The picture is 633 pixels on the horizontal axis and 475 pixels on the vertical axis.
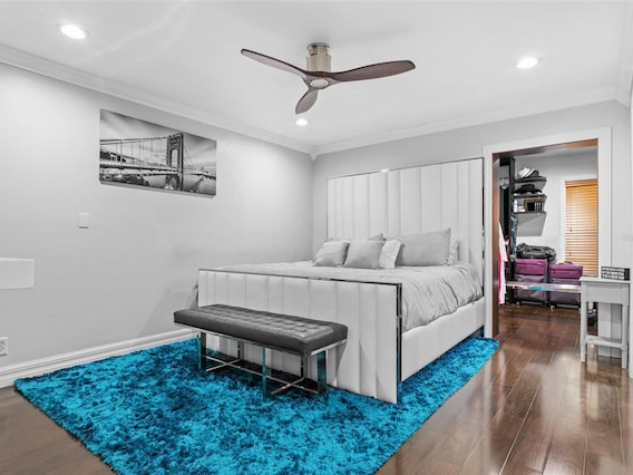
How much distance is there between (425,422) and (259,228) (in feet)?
10.5

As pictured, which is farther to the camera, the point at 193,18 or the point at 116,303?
the point at 116,303

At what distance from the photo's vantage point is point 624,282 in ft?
10.2

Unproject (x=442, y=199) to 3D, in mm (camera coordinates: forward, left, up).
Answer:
(4417, -1445, 441)

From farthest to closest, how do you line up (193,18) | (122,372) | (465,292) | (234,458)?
(465,292) → (122,372) → (193,18) → (234,458)

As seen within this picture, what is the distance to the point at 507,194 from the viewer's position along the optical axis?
21.1ft

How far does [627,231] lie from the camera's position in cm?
343

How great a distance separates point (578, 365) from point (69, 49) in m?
4.70

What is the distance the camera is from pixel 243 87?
3460 millimetres

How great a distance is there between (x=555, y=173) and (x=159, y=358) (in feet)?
23.3

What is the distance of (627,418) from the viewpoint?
2260 millimetres

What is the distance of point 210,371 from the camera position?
2904 millimetres

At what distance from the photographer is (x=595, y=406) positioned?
7.97ft

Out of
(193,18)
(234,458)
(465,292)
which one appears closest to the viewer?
(234,458)

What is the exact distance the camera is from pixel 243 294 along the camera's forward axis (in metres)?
3.22

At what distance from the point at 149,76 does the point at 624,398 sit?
14.0 feet

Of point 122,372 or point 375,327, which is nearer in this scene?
point 375,327

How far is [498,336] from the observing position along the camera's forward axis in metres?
4.22

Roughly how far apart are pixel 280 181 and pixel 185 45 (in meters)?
2.59

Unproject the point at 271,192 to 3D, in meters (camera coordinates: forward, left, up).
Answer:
(5.03, 0.60, 0.60)

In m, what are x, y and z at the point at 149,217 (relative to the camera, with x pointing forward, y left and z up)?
(3.64, 1.61, 0.19)

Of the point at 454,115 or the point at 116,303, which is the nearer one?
the point at 116,303

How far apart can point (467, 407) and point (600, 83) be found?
3.06m
